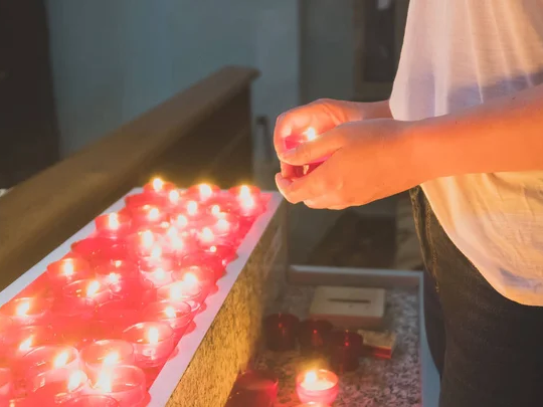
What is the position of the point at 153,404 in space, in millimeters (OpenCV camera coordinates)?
(-138, 235, 821)

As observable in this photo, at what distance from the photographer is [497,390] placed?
2.59 ft

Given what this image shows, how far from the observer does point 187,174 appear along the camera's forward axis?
105 inches

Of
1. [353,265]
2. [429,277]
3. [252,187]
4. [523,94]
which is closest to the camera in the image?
[523,94]

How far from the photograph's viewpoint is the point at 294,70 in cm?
358

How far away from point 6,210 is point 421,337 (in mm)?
861

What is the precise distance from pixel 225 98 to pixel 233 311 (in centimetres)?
158

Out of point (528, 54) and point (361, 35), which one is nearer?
point (528, 54)

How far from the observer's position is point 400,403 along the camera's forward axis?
1.27 m

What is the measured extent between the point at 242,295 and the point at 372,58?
9.22 ft

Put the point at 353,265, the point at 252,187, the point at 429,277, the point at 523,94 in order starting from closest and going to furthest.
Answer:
the point at 523,94, the point at 429,277, the point at 252,187, the point at 353,265

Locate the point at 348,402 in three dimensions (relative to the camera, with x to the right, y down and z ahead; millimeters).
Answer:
(140, 362, 1271)

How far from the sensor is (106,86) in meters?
3.83

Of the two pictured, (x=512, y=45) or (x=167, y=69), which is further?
(x=167, y=69)

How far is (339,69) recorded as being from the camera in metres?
3.82

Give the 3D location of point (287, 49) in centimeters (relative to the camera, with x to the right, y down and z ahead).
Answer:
(8, -79, 357)

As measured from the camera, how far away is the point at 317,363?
137cm

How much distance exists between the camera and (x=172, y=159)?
2.52 m

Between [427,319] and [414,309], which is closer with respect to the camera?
[427,319]

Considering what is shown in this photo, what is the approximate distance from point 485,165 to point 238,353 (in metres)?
0.65

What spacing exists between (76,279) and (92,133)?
115 inches

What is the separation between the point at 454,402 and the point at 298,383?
1.37ft

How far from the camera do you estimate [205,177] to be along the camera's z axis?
8.32 feet
